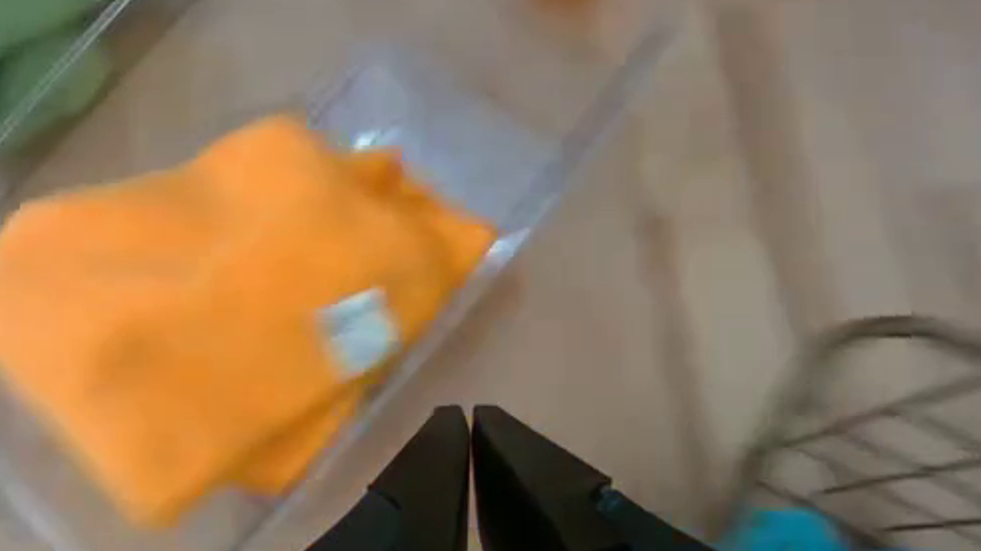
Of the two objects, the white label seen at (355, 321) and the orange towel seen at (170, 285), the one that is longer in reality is the orange towel.
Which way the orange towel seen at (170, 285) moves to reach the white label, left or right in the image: right.
